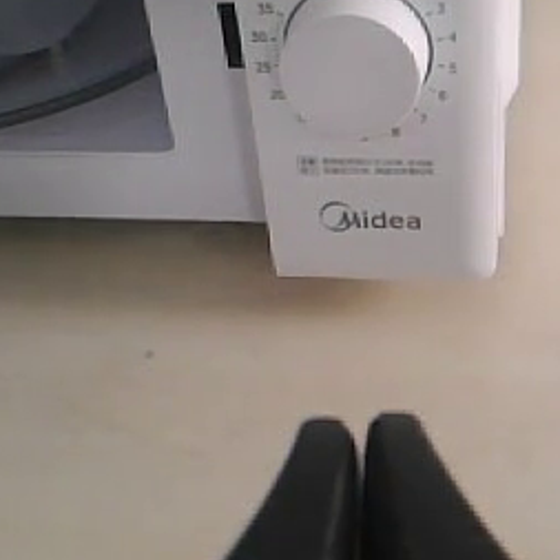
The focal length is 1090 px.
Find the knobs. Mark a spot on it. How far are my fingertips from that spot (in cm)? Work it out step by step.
Where the fingertips would meet: pixel (358, 494), depth ≈ 12.0 cm
Knobs: pixel (353, 63), depth ≈ 32.0 cm
Ahead = object depth - fingertip depth = 32.0 - 12.0 = 20.0 cm
Right of the fingertips ≈ -0.2 cm
Down from the fingertips ≈ -7.4 cm
Straight-line distance = √(ahead² + right² + down²) = √(20.0² + (-0.2)² + (-7.4)²) = 21.3 cm
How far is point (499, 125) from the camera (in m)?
0.360
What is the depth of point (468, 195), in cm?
36.1
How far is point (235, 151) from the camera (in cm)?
38.2
